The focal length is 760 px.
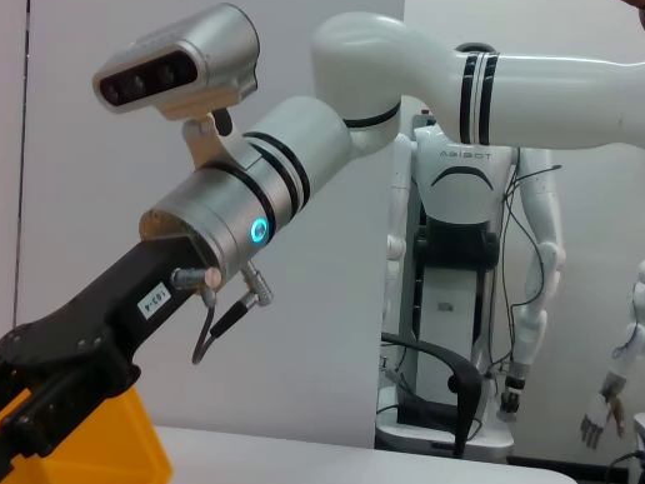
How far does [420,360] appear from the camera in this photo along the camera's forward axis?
2598mm

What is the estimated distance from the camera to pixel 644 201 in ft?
9.055

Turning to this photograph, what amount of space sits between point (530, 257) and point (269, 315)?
80.11 inches

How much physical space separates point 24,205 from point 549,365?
2384mm

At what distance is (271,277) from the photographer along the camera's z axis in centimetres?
81.2

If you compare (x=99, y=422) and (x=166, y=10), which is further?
(x=166, y=10)

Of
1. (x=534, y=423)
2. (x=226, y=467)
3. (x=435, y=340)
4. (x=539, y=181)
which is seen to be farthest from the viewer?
(x=534, y=423)

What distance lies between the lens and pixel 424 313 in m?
2.566

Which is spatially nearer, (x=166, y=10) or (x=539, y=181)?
(x=166, y=10)

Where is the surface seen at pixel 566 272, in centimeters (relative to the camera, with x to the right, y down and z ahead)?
(88.2, 10.8, 280.3)

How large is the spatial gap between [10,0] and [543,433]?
2.577 meters

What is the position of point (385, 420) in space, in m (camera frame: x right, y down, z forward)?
(0.202, 0.575, 2.475)

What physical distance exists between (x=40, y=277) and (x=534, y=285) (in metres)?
1.731

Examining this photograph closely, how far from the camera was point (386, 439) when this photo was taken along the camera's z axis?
2.362 metres

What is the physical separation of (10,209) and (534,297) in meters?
1.742

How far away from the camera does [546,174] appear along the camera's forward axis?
2.281 meters

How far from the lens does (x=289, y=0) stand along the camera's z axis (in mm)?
795

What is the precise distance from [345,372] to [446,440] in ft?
5.285

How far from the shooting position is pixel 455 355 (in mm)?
1522

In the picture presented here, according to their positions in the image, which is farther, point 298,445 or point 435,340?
point 435,340

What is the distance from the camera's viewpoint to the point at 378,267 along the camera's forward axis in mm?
807

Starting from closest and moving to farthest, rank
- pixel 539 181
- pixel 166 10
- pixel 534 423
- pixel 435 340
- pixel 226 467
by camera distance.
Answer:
1. pixel 226 467
2. pixel 166 10
3. pixel 539 181
4. pixel 435 340
5. pixel 534 423

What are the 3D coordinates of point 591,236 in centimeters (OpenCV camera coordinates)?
(96.4, -1.9, 278.1)
